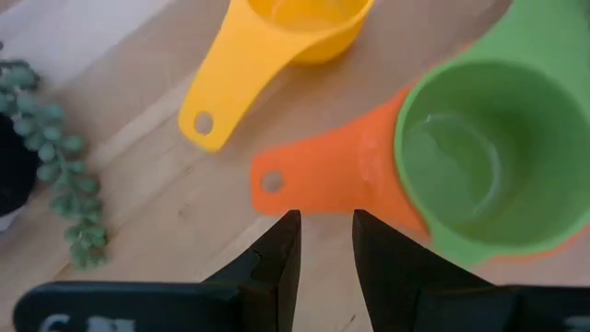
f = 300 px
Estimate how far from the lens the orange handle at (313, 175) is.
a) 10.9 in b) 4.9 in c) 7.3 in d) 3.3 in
b) 4.9 in
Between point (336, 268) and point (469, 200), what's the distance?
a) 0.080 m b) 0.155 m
a) 0.080 m
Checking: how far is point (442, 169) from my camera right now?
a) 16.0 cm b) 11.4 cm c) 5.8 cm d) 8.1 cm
a) 16.0 cm
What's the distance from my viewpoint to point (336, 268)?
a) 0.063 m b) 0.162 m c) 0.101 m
b) 0.162 m
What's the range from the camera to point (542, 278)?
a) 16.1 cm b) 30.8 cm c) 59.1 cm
a) 16.1 cm
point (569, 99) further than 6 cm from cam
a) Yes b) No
a) Yes
